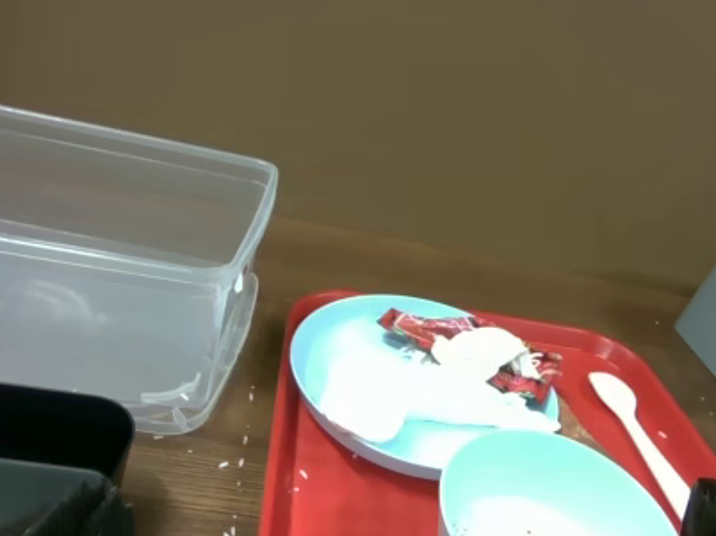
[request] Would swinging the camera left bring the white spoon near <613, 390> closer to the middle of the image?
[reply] no
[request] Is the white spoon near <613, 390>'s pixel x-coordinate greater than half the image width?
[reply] yes
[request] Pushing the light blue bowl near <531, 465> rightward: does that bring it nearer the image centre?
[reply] no
